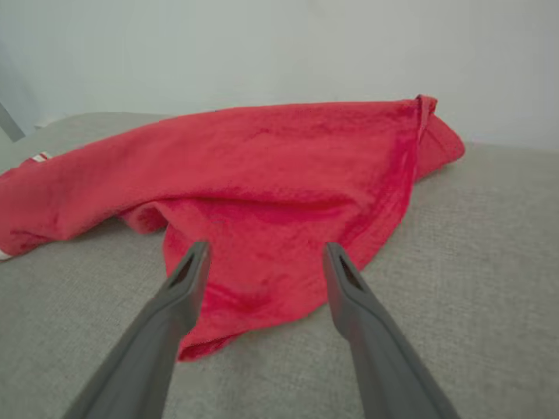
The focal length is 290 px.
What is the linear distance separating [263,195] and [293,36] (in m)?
0.467

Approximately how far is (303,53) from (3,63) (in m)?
1.051

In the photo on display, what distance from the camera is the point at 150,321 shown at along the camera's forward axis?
0.072m

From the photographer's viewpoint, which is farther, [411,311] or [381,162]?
[381,162]

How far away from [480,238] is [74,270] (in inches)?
11.19

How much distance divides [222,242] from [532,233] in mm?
193

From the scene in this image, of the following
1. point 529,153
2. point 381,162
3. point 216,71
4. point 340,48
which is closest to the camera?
point 381,162

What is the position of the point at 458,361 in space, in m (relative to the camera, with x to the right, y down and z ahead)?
(0.085, 0.071, 0.130)

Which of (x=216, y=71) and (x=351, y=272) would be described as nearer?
(x=351, y=272)

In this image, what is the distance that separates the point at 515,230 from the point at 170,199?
21.8 cm

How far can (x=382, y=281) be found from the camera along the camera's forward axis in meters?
0.166

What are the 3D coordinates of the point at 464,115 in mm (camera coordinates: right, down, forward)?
(314, -159, 502)

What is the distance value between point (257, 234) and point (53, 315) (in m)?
0.151

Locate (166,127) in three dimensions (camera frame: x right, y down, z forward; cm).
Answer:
(-7.3, -5.3, 18.7)

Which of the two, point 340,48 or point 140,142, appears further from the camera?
point 340,48

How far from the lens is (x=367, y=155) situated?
19.4 centimetres

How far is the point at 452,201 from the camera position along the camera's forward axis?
209 mm

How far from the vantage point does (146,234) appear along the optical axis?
22.1 cm

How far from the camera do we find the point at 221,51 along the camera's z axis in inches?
23.61

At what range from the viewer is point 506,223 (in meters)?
0.188

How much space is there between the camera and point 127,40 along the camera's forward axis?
67.0 centimetres

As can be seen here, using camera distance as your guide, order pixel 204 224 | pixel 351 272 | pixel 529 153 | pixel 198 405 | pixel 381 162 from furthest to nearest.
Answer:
pixel 529 153 > pixel 381 162 > pixel 204 224 > pixel 198 405 > pixel 351 272

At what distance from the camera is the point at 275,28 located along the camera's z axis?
531 millimetres
